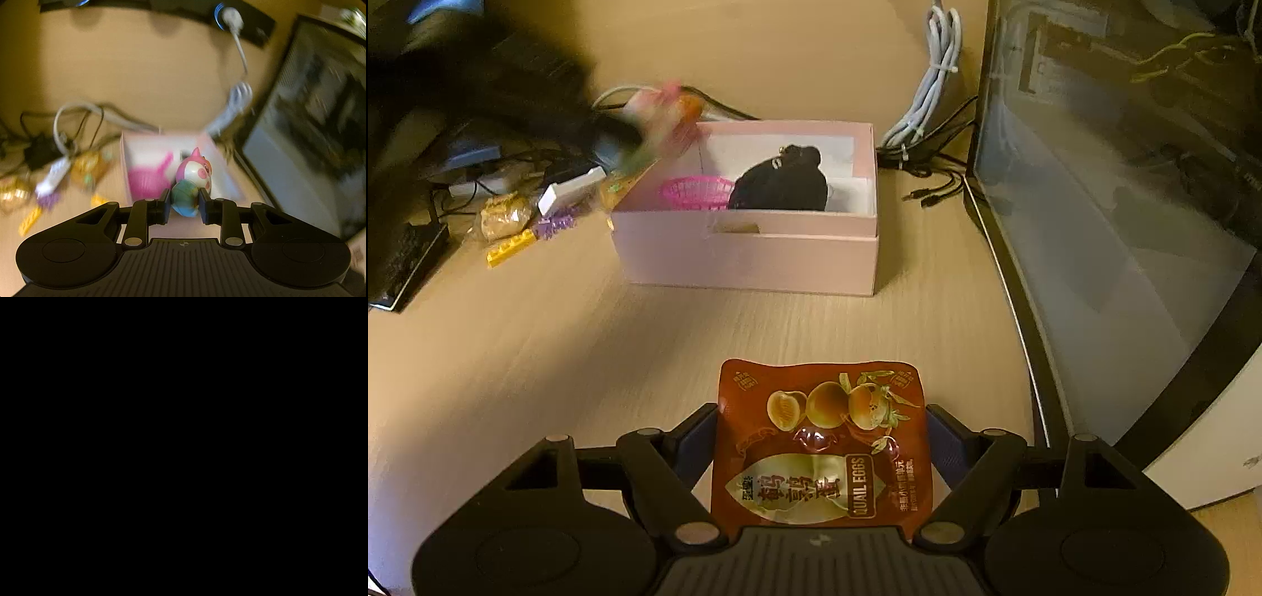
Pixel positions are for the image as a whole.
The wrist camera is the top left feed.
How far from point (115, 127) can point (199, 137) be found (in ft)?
0.66

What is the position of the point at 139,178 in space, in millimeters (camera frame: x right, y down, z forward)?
(-81, 50, 313)

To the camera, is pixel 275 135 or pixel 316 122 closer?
pixel 316 122

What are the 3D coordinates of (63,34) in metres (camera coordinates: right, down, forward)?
(-0.218, -0.215, 0.199)

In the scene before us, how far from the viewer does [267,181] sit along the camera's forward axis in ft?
1.21

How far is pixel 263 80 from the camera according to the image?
41.7 centimetres

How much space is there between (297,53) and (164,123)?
0.35 metres

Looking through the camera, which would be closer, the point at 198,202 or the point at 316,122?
the point at 198,202

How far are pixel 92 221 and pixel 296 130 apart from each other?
1.379 ft

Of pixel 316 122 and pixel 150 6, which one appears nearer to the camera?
pixel 150 6

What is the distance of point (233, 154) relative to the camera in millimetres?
480

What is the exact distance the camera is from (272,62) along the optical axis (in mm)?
382

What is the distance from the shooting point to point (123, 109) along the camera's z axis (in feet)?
1.18

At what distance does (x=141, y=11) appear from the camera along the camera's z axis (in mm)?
229

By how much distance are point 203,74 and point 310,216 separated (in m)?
0.39

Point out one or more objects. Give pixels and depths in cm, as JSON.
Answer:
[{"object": "pink box", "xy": [213, 146], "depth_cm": 38.5}]

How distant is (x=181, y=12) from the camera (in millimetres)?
246

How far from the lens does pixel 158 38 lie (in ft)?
0.91
